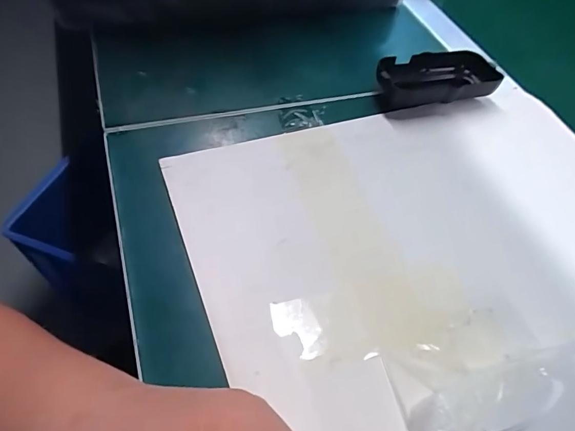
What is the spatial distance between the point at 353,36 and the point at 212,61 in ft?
0.566

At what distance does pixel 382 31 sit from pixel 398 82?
0.493 feet

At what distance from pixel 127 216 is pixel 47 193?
0.775m

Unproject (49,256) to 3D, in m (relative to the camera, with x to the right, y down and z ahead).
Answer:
(-0.452, 0.077, 0.757)

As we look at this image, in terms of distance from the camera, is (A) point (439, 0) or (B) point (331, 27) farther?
(A) point (439, 0)

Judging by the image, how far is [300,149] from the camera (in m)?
0.310

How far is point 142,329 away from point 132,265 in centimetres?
4.0

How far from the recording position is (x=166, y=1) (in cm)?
38.4

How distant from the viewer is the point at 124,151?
29.0 centimetres

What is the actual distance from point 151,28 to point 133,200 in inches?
9.15

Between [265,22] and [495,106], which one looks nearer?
[495,106]

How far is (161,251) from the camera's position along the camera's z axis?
0.248m

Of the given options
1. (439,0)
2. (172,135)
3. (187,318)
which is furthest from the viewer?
(439,0)

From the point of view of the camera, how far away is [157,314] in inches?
8.87

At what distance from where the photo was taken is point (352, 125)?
0.333 m

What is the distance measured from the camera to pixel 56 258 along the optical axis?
75.8cm

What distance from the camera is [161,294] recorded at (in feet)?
0.762

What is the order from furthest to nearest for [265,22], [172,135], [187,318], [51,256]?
[51,256]
[265,22]
[172,135]
[187,318]

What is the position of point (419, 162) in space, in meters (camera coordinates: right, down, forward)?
(0.113, -0.046, 0.340)

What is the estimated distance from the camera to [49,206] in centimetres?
90.8

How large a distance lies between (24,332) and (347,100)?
0.293m

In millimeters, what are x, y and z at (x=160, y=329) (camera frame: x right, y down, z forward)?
(-70, 63, 221)

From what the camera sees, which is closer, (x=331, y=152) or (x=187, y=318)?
(x=187, y=318)
